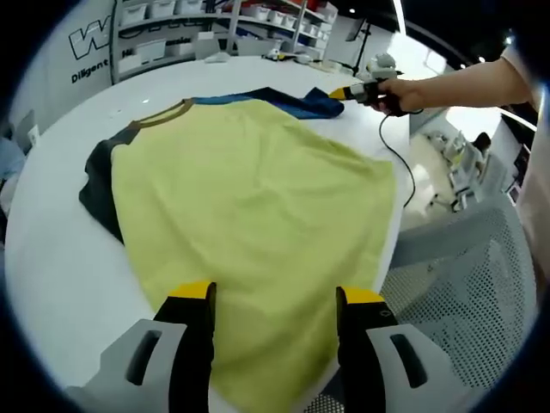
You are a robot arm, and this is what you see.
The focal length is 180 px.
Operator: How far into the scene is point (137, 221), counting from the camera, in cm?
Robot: around 14.0 centimeters
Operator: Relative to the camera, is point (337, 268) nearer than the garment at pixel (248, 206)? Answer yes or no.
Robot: yes
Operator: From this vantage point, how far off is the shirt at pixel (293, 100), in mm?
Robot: around 362 millimeters
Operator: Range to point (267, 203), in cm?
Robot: around 18.3 centimeters
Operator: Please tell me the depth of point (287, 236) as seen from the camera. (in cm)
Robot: around 16.5 centimeters
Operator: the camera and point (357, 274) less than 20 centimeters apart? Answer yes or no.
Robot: yes
